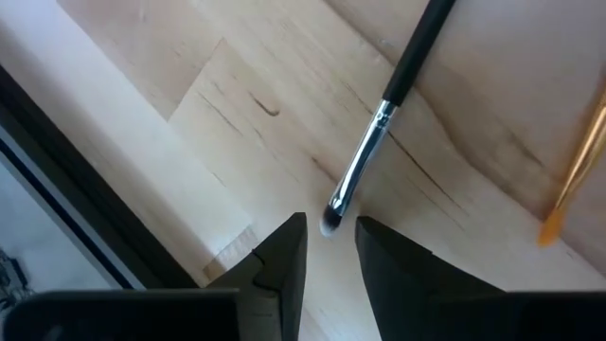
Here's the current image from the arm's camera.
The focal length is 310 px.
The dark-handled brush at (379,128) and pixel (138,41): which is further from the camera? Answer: pixel (138,41)
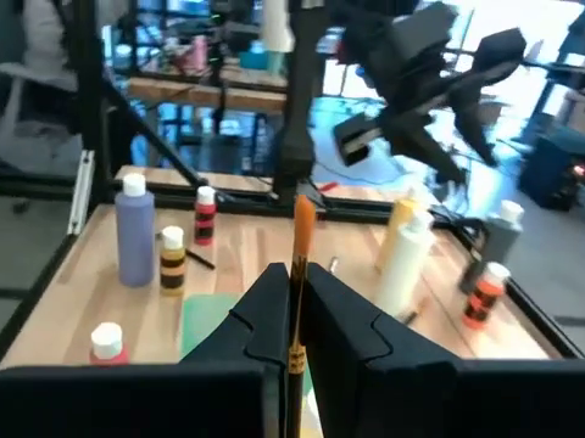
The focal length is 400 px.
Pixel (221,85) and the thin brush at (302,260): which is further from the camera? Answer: pixel (221,85)
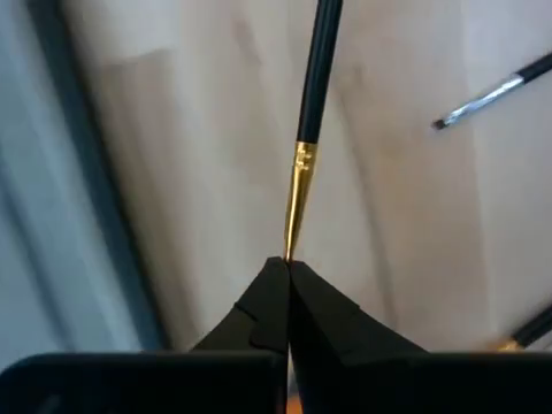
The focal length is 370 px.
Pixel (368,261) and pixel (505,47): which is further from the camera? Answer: pixel (368,261)
